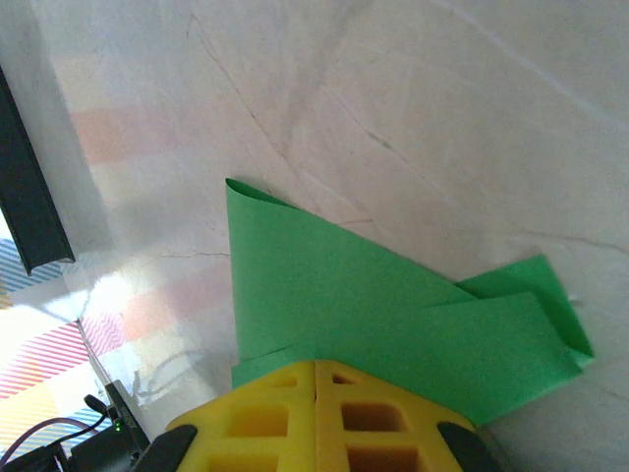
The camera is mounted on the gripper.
Input: What's the depth to the surface at (603, 390)?
Output: 4.6 cm.
Input: Is the surface at (83, 87) further away from the camera than the surface at (44, 387)?
Output: No.
Input: Which is further off, the surface at (259, 199) or the surface at (41, 451)?
Output: The surface at (41, 451).
Input: If I drew a straight line from the surface at (44, 387) to the surface at (184, 225), how long would it be?
Output: 74.3 cm.
